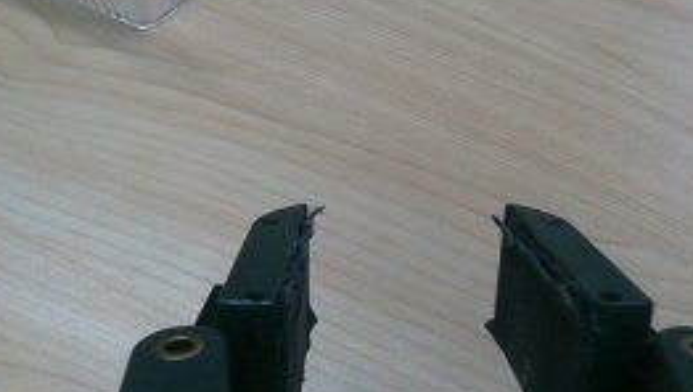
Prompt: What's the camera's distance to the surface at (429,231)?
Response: 0.18 meters

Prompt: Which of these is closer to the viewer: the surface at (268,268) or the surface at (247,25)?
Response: The surface at (268,268)

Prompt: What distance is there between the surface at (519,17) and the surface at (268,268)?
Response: 0.21 meters

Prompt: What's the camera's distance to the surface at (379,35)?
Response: 0.24 meters

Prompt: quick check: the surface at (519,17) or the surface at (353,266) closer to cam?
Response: The surface at (353,266)

